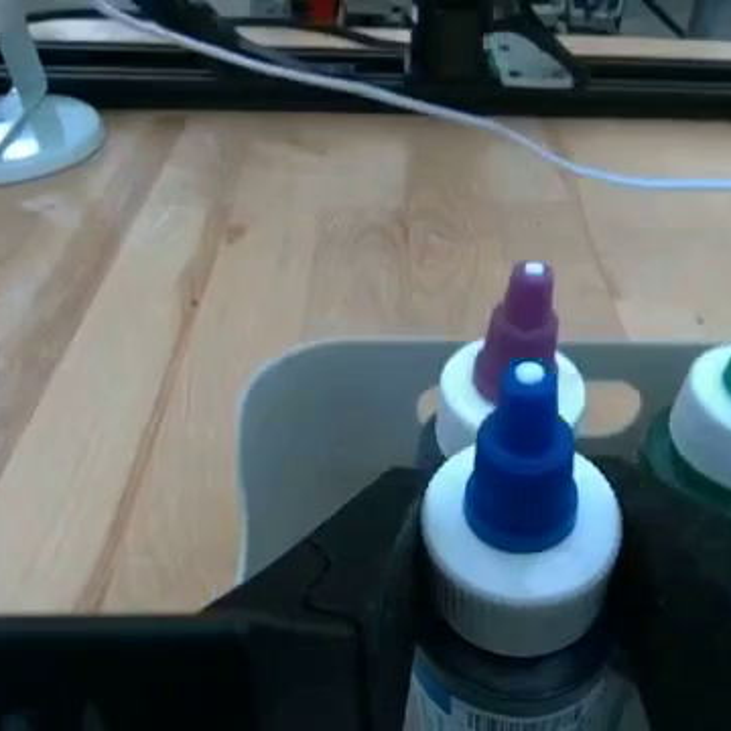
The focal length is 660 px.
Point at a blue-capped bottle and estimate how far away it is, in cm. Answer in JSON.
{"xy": [520, 510], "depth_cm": 8.5}
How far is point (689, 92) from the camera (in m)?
0.459
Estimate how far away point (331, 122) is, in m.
0.433
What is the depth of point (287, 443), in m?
0.150
